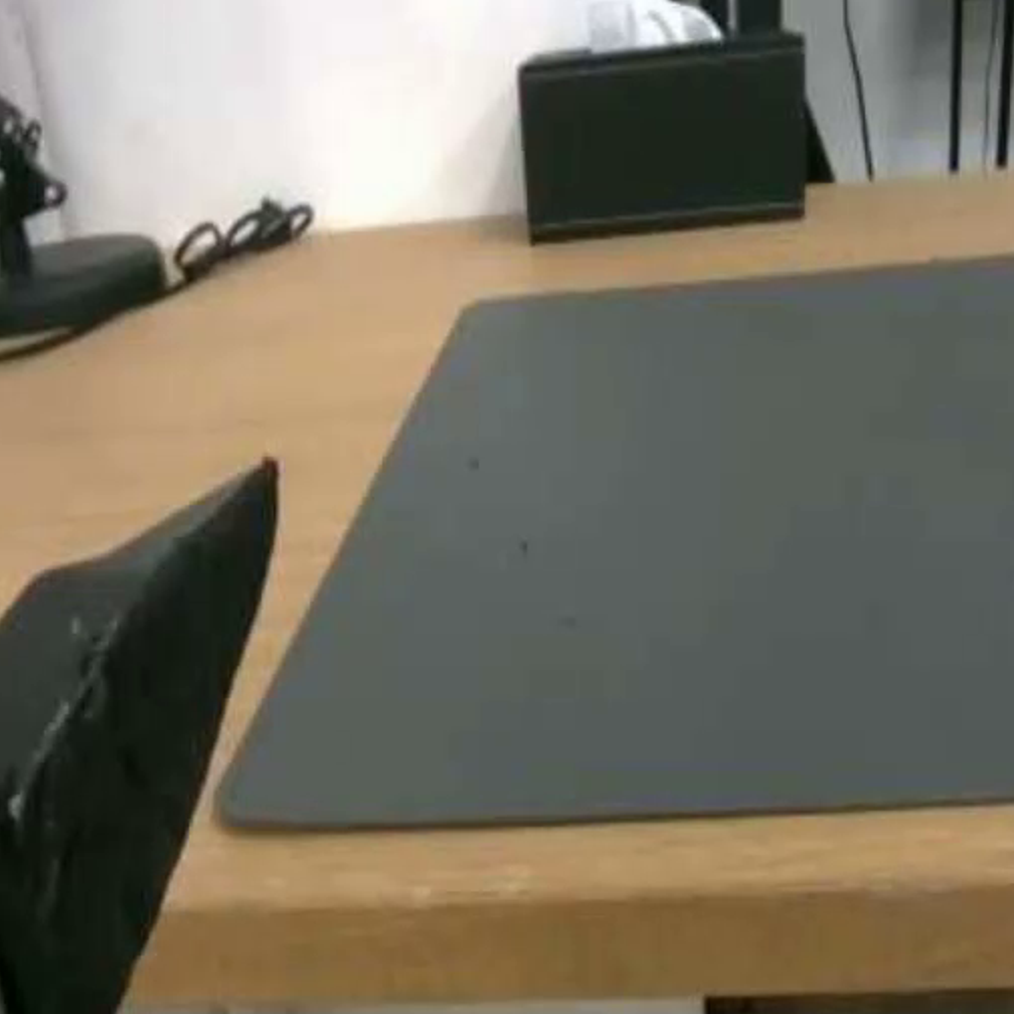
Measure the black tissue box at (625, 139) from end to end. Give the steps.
Real size ≈ 19.9 cm
Edges: (523, 149), (804, 123)
Size in the image = √((804 − 523)² + (149 − 123)²) = 282 px
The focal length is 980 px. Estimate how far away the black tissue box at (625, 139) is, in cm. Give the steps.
Depth = focal length × real size / size in the image = 980 × 19.9 / 282 = 69.2 cm
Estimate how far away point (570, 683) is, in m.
0.274
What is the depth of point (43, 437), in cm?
48.5
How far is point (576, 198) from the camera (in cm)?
71.2
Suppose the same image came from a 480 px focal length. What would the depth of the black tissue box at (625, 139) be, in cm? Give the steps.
Depth = focal length × real size / size in the image = 480 × 19.9 / 282 = 33.9 cm
